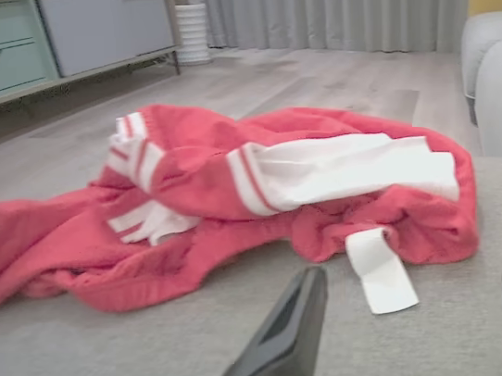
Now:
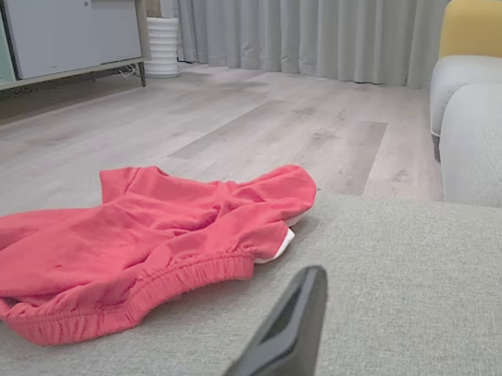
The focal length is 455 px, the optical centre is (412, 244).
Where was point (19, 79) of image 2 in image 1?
[62, 76]
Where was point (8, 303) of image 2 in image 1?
[73, 273]
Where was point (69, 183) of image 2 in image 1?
hidden
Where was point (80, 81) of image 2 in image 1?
[118, 76]
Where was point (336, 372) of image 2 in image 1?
[397, 325]
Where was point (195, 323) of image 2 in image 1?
[253, 284]
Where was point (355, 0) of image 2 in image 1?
out of view
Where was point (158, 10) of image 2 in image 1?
out of view
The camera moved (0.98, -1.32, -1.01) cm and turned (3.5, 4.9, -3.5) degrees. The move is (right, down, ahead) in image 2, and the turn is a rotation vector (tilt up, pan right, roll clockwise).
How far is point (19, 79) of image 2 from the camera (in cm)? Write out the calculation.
In image 1: (62, 76)
Lens distortion: too large to triangulate
Depth ≈ 176.1 cm
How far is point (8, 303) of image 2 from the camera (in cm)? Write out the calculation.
In image 1: (73, 273)
Lens distortion: too large to triangulate
Depth ≈ 24.8 cm
